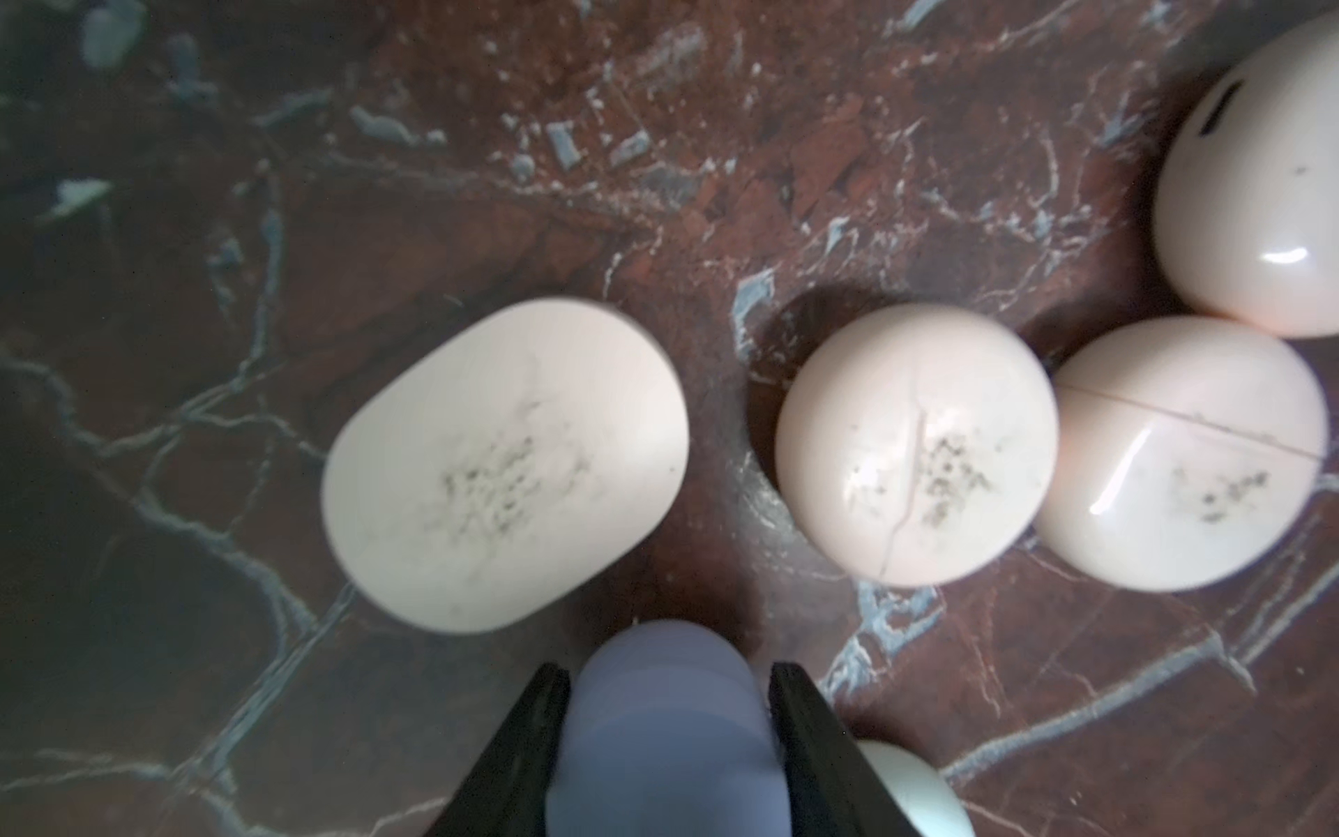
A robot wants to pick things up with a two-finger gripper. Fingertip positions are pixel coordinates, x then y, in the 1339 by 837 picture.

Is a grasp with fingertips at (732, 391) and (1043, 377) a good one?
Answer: No

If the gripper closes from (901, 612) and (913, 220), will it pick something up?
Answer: Yes

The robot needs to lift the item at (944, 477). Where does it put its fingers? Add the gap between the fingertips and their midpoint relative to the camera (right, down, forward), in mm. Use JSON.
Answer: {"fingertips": [[796, 585], [991, 259]], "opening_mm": 70, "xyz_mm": [44, 3, 94]}

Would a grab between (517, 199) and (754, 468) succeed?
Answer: No

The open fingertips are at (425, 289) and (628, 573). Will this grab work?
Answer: Yes

